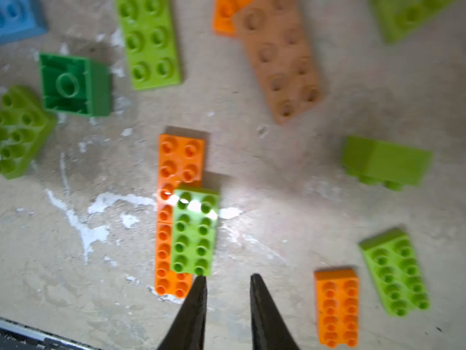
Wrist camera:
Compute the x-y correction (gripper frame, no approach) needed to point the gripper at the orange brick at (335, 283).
To center the orange brick at (335, 283) on the tool axis, the gripper moves 8.5 centimeters to the right and 5.4 centimeters down.
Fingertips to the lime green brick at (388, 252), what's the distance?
Something like 12.9 centimeters.
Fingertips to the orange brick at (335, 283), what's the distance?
Something like 10.9 centimeters.
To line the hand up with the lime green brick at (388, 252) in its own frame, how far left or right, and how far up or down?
It's 11.9 centimeters to the right and 2.5 centimeters down.
